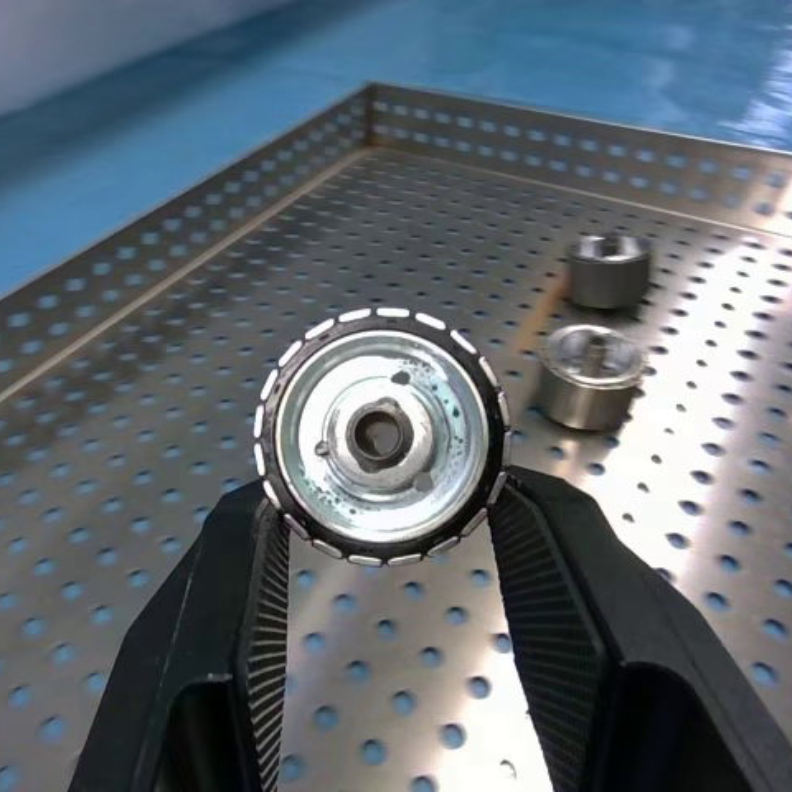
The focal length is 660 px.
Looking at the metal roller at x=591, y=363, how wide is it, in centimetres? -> 3.5cm
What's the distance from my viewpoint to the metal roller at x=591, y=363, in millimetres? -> 248mm
